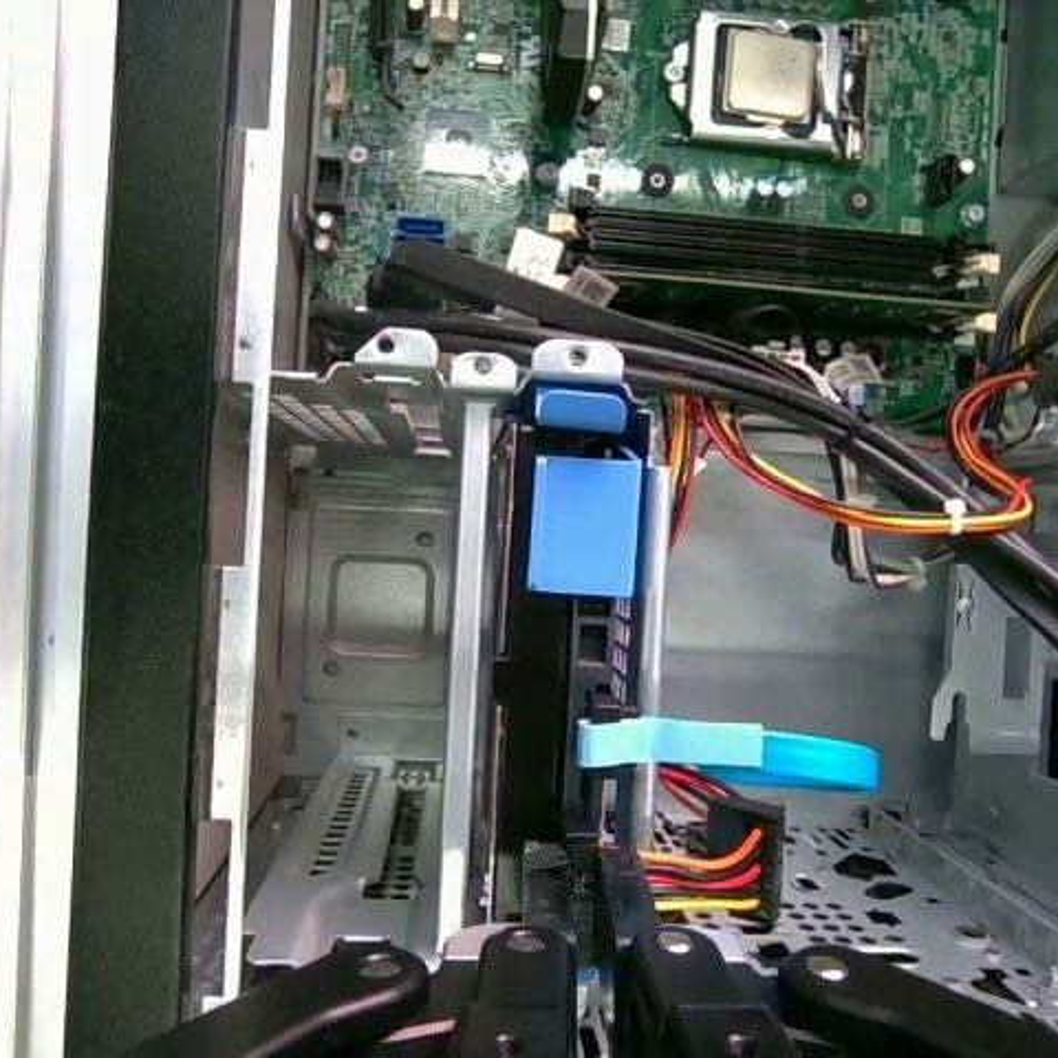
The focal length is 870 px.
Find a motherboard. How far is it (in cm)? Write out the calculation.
Position in the image: (774, 164)
Edge pixels: (309, 209), (986, 209)
Apparent span = 986 - 309 = 677 px
Real span ≈ 24.3 cm
Distance from the camera = focal length × real span / apparent span = 870 × 24.3 / 677 = 31.2 cm
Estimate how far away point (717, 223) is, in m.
0.305
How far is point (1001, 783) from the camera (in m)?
0.297
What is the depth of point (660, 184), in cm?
30.7
